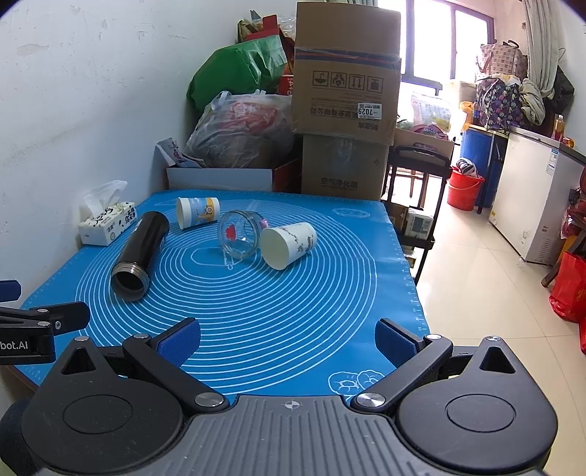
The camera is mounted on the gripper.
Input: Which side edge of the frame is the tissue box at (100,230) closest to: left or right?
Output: Left
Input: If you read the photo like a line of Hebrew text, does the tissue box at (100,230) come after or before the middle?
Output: After
